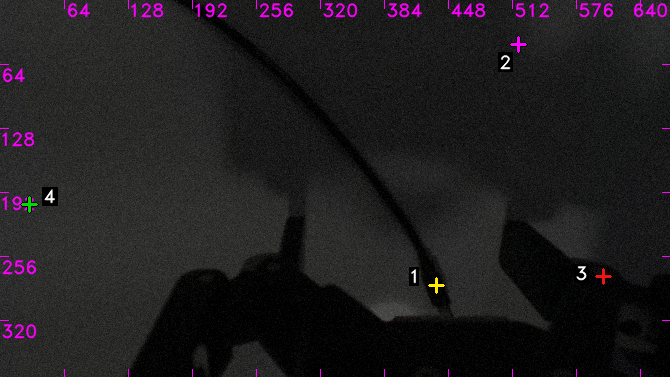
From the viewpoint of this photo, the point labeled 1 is 6.8 inches away.
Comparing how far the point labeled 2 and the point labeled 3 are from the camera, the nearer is the point labeled 3.
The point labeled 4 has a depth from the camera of 7.2 inches.
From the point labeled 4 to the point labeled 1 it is 7.6 inches.
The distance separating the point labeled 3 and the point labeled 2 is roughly 3.5 inches.
